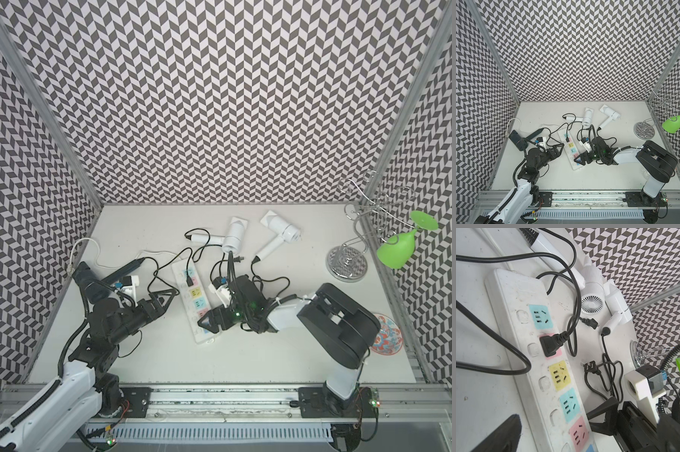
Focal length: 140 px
### how much left or right till im lined up with the loose plug at pixel (590, 368)
A rough figure will do. Tell me briefly.
2 cm to the right or so.

### How far left or right should I steer the arm to line up with the power strip at pixel (508, 293)? A rough figure will do. Reply in plain English.
For the power strip at pixel (508, 293): 9 cm to the left.

### Looking through the wrist camera, do I go up or down to face the power strip at pixel (508, 293) head-on? Tell me briefly.
Up, toward the power strip at pixel (508, 293).

### How far ahead of the fingertips is the power strip at pixel (508, 293), measured along the gripper's pointing direction? A rough figure will do. Tell me briefly.
12 cm from the fingertips.

### Would the loose plug at pixel (590, 368) remain out ahead of the end effector after it moves 47 cm forward?
Nope

